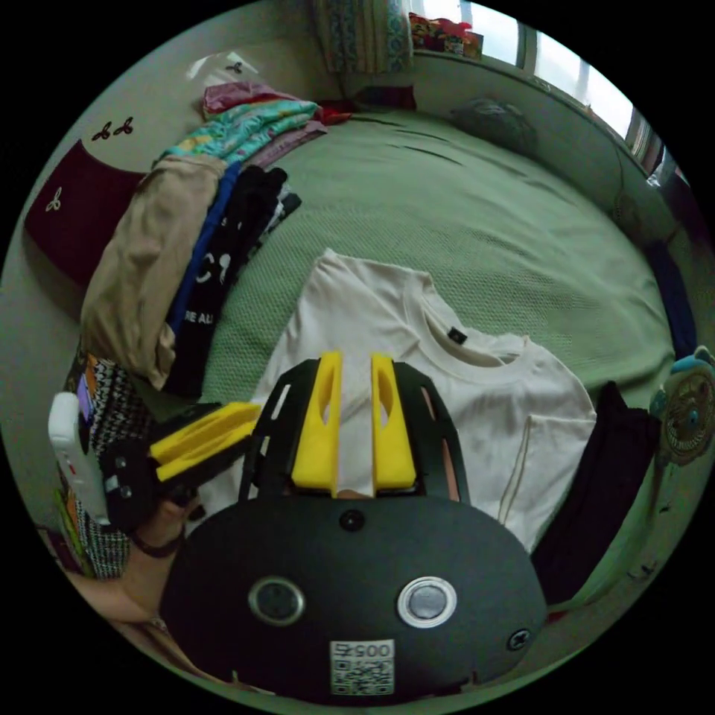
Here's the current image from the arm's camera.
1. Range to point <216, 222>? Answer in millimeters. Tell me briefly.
Relative to the camera, point <216, 222> sits at a depth of 222 millimetres.
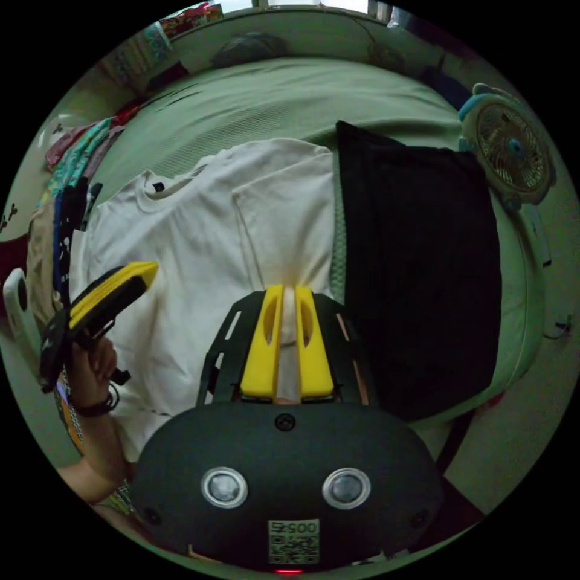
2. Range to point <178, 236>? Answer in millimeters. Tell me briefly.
Relative to the camera, point <178, 236> sits at a depth of 203 millimetres.
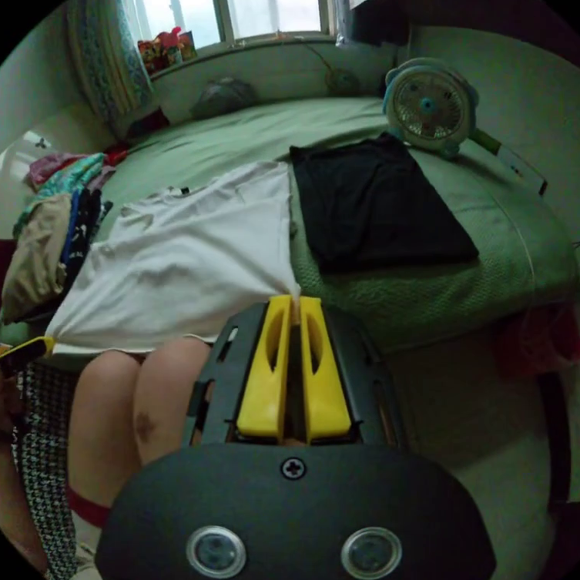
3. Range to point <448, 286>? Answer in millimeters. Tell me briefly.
Relative to the camera, point <448, 286> sits at a depth of 317 millimetres.
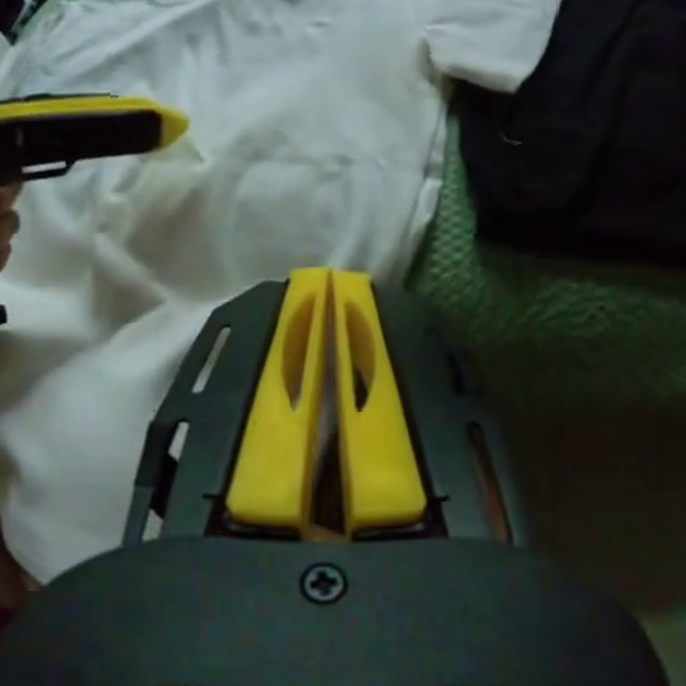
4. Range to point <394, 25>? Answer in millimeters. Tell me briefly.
Relative to the camera, point <394, 25> sits at a depth of 268 millimetres.
